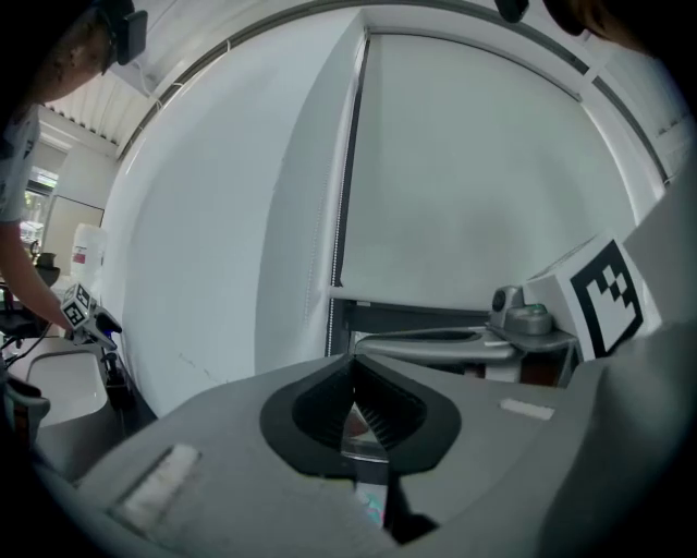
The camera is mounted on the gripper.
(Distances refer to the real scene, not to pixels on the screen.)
<question>Give an estimate of the distance between the spot at (390, 255) and the spot at (389, 197).</question>
<answer>The Euclidean distance from the spot at (390, 255) to the spot at (389, 197) measures 0.118 meters.</answer>
<question>So how far away from us is the spot at (361, 234) in this picture?</question>
<answer>In camera coordinates, the spot at (361, 234) has a depth of 0.307 meters.</answer>
<question>How far into the scene is the spot at (390, 255), counting from the camera?</question>
<answer>The spot at (390, 255) appears at a camera distance of 0.295 meters.</answer>
<question>What is the distance between the camera and the spot at (210, 326)?</question>
<answer>In this image, the depth of the spot at (210, 326) is roughly 0.147 meters.</answer>
<question>I'm wondering how far the spot at (361, 234) is from the spot at (210, 326).</question>
<answer>distance from the spot at (210, 326) to the spot at (361, 234) is roughly 0.274 meters</answer>
<question>Quick sanity check: the spot at (214, 210) more than 0.31 meters out from the camera?</question>
<answer>No</answer>
<question>Which one is farther, camera-wise: the spot at (216, 284) or the spot at (389, 197)?</question>
<answer>Of the spot at (216, 284) and the spot at (389, 197), the one with the larger depth is the spot at (389, 197).</answer>
<question>Range to the spot at (370, 225)?</question>
<answer>The estimated depth of the spot at (370, 225) from the camera is 0.305 meters.</answer>
